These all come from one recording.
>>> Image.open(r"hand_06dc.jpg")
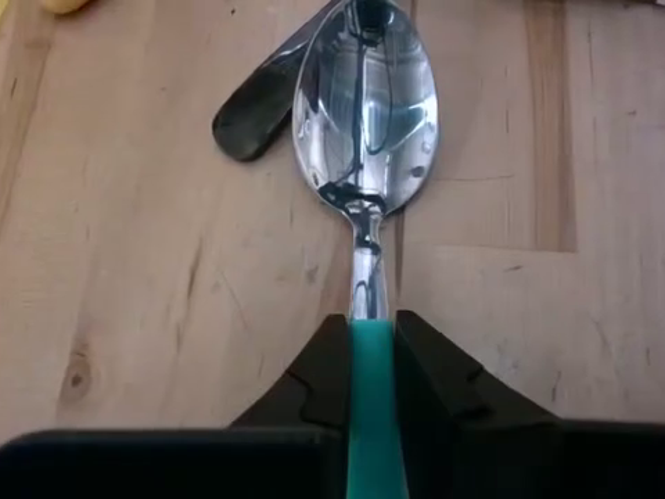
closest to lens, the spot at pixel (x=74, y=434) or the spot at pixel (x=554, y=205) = The spot at pixel (x=74, y=434).
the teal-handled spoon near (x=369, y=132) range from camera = 4.3 inches.
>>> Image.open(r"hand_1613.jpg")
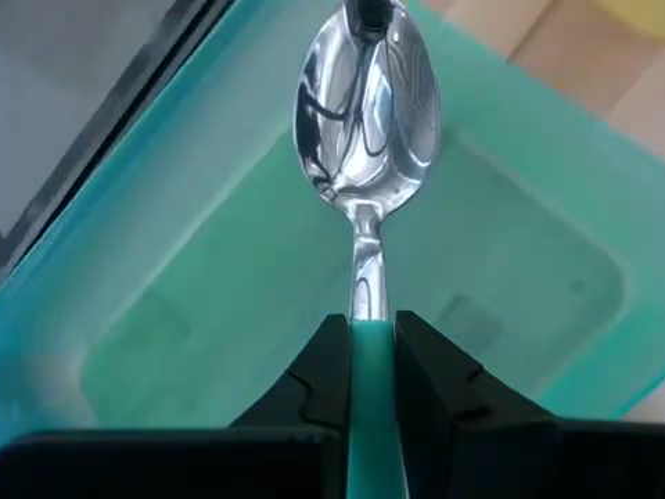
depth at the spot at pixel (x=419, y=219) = 7.9 inches.
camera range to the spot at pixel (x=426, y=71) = 4.4 inches.
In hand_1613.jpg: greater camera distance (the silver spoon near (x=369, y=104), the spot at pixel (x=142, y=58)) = The spot at pixel (x=142, y=58).
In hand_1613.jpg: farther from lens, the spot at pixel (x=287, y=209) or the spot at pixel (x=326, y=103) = The spot at pixel (x=287, y=209).
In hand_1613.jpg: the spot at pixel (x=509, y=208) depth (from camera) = 7.4 inches.
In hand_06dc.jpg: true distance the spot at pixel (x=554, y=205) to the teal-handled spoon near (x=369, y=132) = 2.0 inches.
